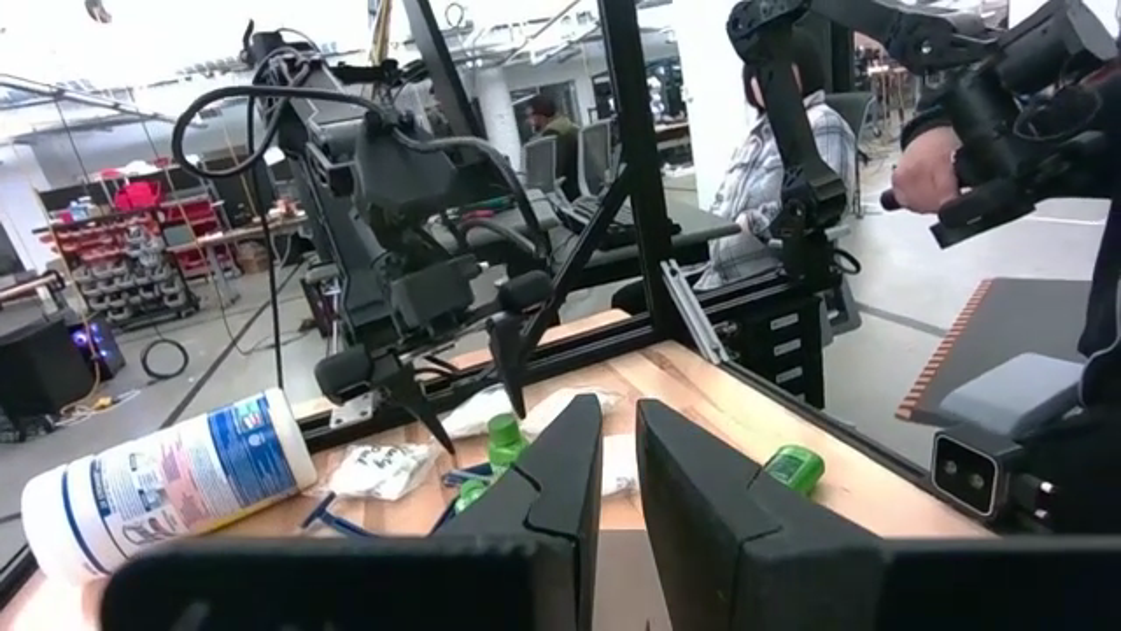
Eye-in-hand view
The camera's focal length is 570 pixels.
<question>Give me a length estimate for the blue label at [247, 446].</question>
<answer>about 3.7 inches</answer>
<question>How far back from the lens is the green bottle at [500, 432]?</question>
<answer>about 16.8 inches</answer>
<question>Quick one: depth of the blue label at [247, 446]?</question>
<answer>about 20.6 inches</answer>
